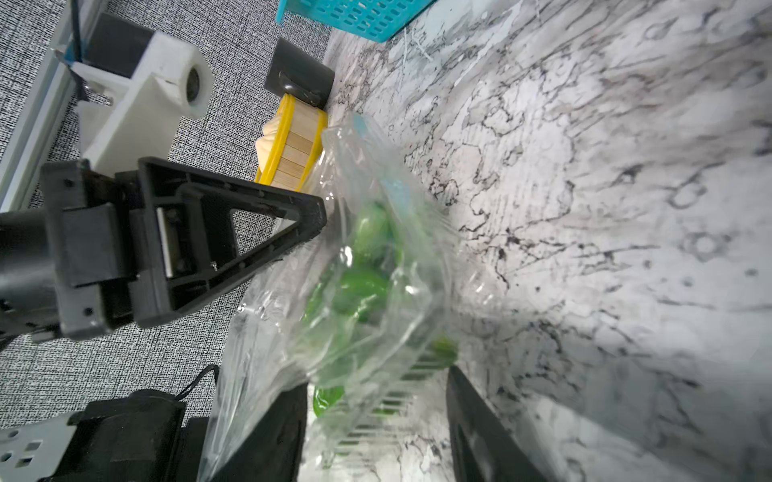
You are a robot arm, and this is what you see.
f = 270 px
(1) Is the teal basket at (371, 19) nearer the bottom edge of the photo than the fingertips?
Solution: no
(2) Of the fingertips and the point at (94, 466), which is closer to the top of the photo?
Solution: the fingertips
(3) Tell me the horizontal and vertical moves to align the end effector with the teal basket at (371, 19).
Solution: left 0.007 metres and up 0.143 metres
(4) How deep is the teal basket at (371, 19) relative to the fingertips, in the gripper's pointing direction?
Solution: approx. 0.251 metres
